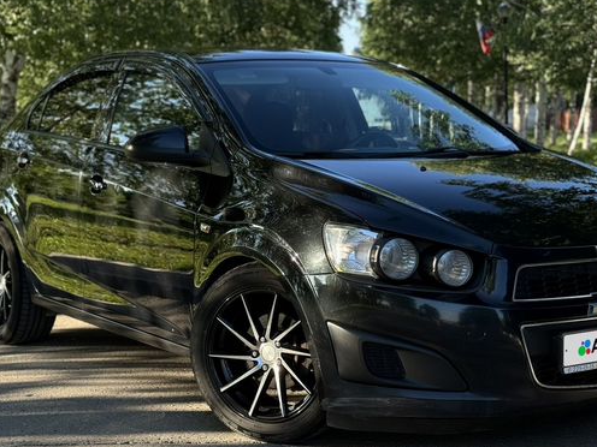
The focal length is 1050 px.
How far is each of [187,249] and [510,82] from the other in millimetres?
37671

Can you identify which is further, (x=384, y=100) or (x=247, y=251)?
(x=384, y=100)

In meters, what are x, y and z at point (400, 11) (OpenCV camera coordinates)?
(3.58, -7.48, 36.83)

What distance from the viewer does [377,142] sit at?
16.5 feet

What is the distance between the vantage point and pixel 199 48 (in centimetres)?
573

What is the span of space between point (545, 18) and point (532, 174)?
18.5 m

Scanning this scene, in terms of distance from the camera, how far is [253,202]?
4.41 m

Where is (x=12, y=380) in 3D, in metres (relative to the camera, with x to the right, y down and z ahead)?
(-1.49, 0.82, 5.56)

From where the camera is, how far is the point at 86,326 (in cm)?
700

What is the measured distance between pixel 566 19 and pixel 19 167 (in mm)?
17196

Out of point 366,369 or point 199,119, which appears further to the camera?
point 199,119

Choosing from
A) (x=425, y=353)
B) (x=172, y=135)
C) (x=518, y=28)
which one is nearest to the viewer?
(x=425, y=353)

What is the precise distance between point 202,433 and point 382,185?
1.34 m

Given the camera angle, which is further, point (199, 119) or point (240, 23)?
point (240, 23)

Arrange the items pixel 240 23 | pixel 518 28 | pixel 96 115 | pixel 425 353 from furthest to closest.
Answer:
1. pixel 240 23
2. pixel 518 28
3. pixel 96 115
4. pixel 425 353

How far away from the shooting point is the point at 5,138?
662cm

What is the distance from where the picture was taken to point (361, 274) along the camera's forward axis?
392 centimetres

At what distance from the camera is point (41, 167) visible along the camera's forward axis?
5945mm

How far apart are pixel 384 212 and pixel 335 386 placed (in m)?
0.69

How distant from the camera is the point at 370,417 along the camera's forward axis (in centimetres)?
396

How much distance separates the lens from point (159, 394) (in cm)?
518

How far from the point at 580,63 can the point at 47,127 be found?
63.1 feet

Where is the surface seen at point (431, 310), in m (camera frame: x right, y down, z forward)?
(0.48, 0.32, 3.81)
